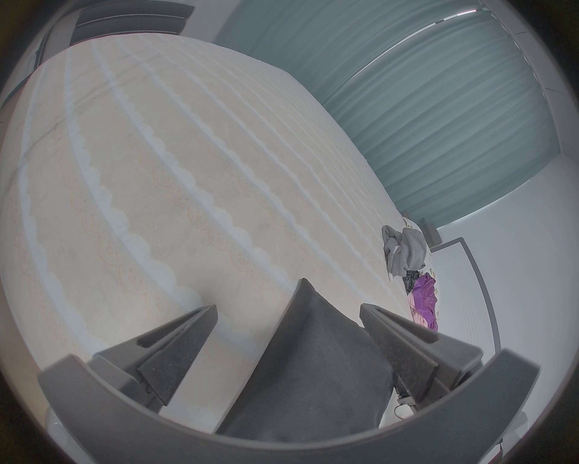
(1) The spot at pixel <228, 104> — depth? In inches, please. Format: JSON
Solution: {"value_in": 9.1}
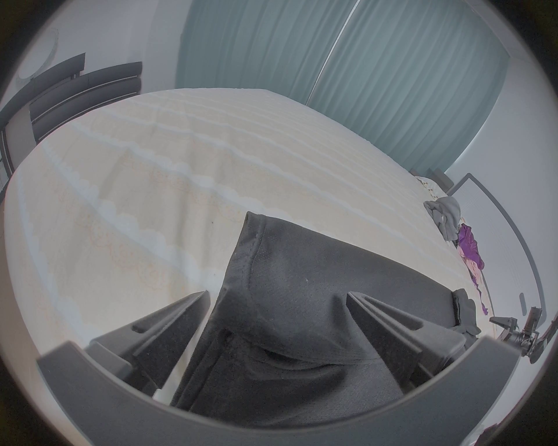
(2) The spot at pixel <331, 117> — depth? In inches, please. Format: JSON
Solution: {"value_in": 47.5}
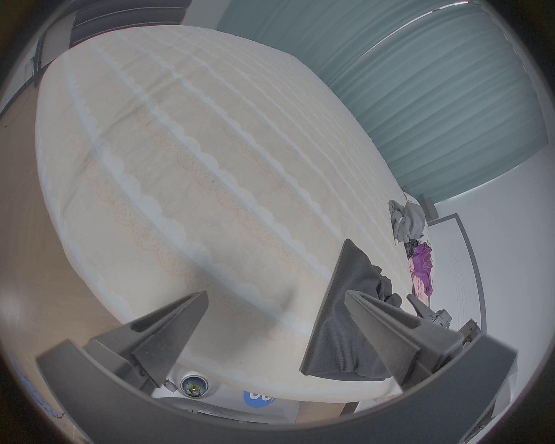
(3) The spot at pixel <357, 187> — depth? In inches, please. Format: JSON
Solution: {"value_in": 14.4}
